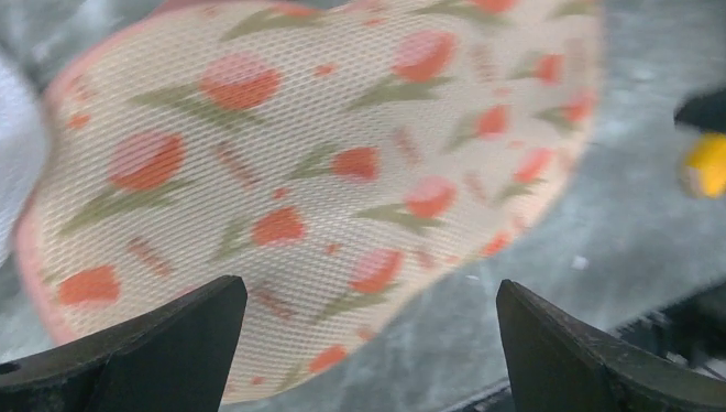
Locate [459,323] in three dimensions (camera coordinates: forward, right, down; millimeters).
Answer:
(319, 66, 80)

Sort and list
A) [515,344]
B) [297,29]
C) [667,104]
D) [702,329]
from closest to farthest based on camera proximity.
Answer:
[515,344] < [297,29] < [667,104] < [702,329]

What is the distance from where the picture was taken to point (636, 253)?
1.265ft

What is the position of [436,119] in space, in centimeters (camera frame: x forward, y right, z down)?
(22.0, 3.4, -4.0)

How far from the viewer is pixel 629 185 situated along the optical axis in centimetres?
36.7

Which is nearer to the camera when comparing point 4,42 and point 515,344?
point 515,344

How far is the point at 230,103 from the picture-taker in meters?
0.192

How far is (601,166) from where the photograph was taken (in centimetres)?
35.0

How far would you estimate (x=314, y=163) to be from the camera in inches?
8.10

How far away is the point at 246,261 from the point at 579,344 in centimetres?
15.3

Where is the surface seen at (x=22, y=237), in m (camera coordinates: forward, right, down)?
(0.179, -0.124, 0.012)

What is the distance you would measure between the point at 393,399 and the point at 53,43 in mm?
264

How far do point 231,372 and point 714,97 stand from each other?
236mm

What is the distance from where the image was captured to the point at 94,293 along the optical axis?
191 millimetres

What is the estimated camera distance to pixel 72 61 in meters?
0.208

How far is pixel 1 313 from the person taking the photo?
0.212 meters

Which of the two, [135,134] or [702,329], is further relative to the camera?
[702,329]

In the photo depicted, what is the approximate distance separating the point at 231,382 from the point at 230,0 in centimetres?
17.1

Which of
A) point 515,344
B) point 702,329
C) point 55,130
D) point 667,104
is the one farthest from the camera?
point 702,329

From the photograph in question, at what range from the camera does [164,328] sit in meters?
0.098

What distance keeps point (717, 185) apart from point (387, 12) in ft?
1.139

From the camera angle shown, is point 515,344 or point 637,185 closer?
point 515,344

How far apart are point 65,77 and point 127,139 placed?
2.8 centimetres
